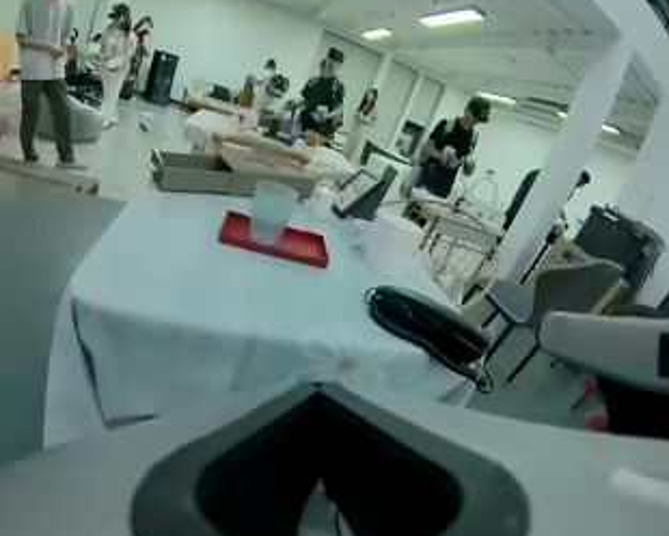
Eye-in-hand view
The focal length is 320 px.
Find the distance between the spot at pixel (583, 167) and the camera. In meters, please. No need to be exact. It's 2.2 m away.
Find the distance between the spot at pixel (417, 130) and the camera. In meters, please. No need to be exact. It's 5.0 m away.
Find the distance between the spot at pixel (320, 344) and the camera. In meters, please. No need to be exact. It's 0.4 m away.
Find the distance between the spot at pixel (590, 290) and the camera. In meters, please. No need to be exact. It's 1.1 m away.
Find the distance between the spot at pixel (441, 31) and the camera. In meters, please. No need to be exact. It's 3.9 m away.
